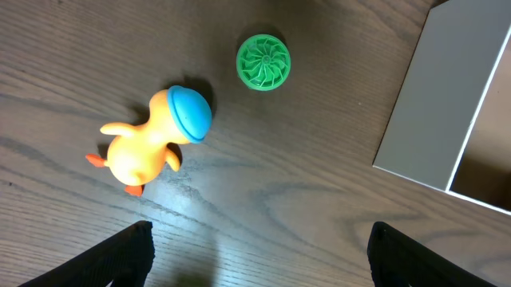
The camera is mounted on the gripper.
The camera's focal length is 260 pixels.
The along-axis distance from the fingertips to the blue cap works out to 13.4 centimeters.
To center the green round disc on the tool axis, the gripper moves 0.7 centimeters right and 3.5 centimeters up.
The lateral move that lines the hand up with the blue cap is 5.4 centimeters left.
For the fingertips to be even with the green round disc, the arm must advance 17.7 centimeters.
